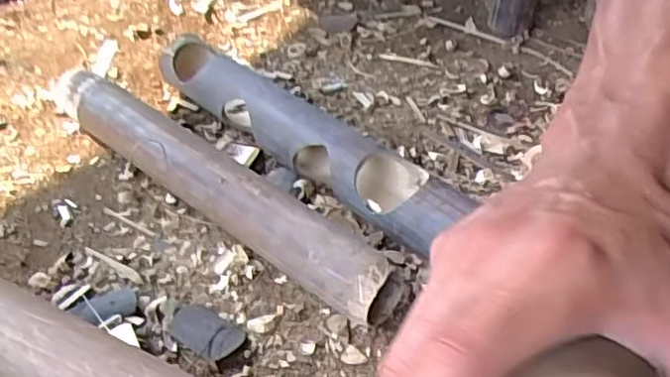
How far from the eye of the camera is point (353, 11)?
1.002 meters

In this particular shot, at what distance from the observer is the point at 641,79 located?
0.798 feet

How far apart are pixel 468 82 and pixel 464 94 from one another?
2.4 centimetres

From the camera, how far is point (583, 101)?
0.249 m

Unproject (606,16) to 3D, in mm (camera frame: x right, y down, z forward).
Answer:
(116, -74, 275)

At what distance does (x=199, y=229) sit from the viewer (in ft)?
2.082

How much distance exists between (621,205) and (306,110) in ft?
1.579

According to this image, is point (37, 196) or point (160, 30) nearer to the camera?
point (37, 196)

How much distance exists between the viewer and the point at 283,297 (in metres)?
0.583

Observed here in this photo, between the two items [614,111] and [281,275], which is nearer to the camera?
[614,111]

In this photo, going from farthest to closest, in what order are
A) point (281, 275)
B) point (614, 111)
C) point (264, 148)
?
point (264, 148) > point (281, 275) > point (614, 111)

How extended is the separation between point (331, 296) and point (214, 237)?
0.499ft

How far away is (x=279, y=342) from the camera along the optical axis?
21.39 inches

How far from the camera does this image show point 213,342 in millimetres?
532

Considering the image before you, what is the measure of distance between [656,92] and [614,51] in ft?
0.100

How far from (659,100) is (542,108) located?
63.5 cm

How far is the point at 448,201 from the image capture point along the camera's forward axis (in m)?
0.565

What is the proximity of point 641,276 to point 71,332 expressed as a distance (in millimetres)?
392

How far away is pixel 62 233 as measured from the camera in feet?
2.062

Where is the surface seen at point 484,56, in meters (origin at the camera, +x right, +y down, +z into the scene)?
(0.214, -0.190, 0.923)

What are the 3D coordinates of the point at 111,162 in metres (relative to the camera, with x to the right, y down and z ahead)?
(-0.250, -0.029, 0.718)

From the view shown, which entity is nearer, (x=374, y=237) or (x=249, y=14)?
(x=374, y=237)

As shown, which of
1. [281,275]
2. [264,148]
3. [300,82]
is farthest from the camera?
[300,82]
